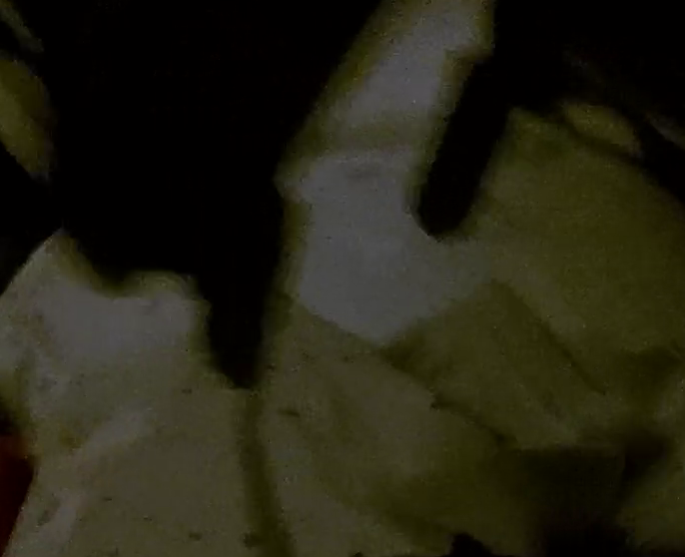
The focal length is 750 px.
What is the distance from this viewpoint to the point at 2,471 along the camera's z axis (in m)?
0.515

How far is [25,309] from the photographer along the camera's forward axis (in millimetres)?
730

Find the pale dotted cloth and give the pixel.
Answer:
[179, 468]

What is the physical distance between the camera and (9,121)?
1815 mm

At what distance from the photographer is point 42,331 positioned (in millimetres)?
654

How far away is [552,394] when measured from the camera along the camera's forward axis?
0.616 ft
